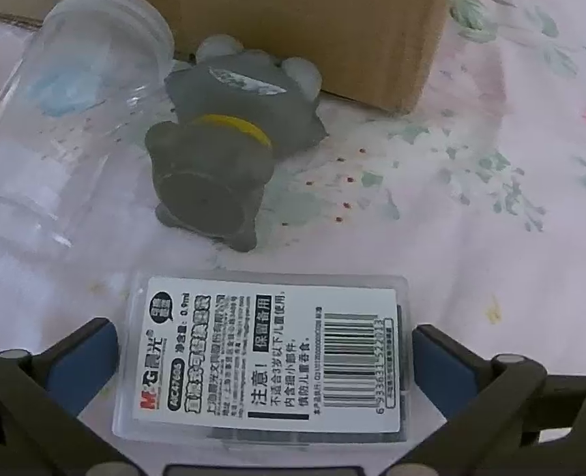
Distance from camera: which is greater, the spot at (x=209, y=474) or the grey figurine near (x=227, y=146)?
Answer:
grey figurine near (x=227, y=146)
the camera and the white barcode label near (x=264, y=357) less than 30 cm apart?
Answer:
yep
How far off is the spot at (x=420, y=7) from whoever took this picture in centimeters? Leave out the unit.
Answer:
14.4
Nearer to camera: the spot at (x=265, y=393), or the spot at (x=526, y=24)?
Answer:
spot at (x=265, y=393)
